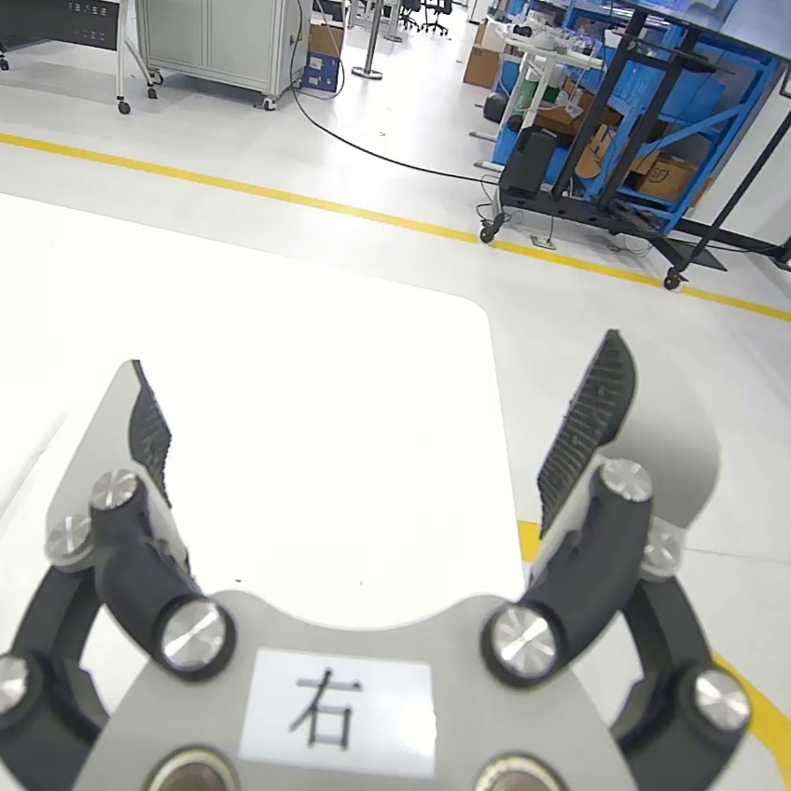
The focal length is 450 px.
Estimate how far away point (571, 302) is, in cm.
190.9
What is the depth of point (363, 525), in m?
0.302
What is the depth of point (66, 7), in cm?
233.3
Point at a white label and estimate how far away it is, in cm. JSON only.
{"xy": [314, 710], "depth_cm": 5.3}
